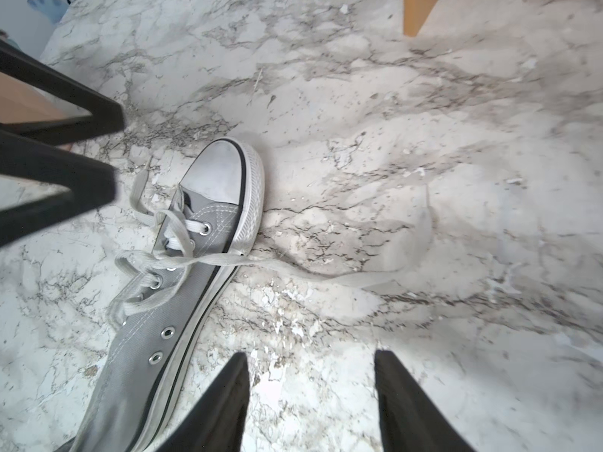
- forward reach from the gripper tips to the sole @ <249, 220> (cm): 12
- left or right from the gripper to the grey canvas sneaker @ <181, 275>: left
- lateral correction for the sole @ <249, 220>: left
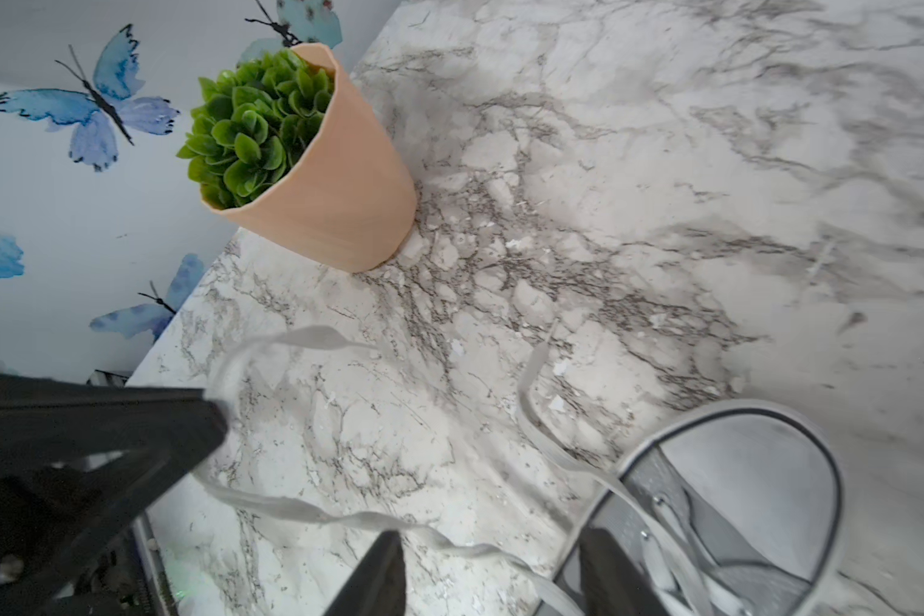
- forward reach from the gripper tips to the green plant @ <258, 116> (cm): 25
- left or right from the gripper to the green plant @ <258, 116>: left
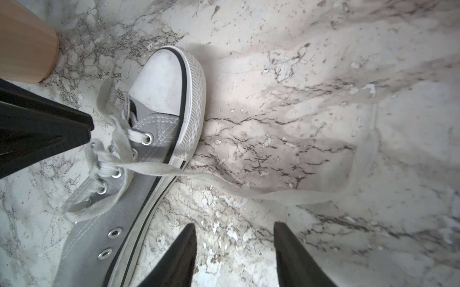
- forward reach from the gripper tips to the sneaker @ <111, 207> (cm): 2
- left or right from the gripper to the sneaker @ <111, 207>: left
